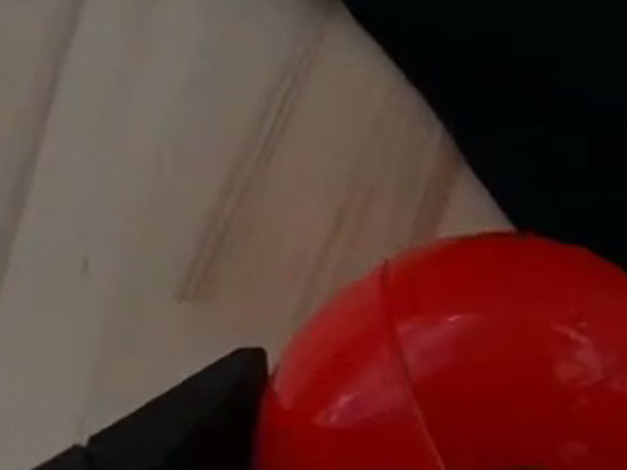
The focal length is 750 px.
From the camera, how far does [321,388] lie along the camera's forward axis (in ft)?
0.27

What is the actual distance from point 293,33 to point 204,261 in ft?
0.14

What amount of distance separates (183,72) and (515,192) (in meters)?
0.06

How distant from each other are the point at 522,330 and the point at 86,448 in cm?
4.6

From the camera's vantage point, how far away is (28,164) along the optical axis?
0.14 m

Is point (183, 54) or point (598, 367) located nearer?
point (598, 367)

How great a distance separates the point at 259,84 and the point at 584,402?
0.08m

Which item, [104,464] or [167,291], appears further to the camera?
[167,291]

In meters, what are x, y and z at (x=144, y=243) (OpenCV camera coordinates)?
(-0.030, 0.002, 0.138)

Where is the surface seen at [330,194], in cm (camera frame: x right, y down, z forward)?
(0.3, -0.7, 13.3)

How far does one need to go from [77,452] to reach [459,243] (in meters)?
0.05

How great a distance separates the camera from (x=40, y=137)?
13.9cm

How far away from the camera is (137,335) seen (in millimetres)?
139

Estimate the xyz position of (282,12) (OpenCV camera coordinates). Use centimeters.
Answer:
(-0.5, -3.8, 13.2)

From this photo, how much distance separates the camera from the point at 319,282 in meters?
0.13

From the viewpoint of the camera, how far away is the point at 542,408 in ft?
0.25

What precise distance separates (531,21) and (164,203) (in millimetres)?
71

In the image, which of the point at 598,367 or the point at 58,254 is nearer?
the point at 598,367

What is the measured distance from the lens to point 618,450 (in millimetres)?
76

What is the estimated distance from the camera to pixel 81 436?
14.2 centimetres

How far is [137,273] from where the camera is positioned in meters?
0.14
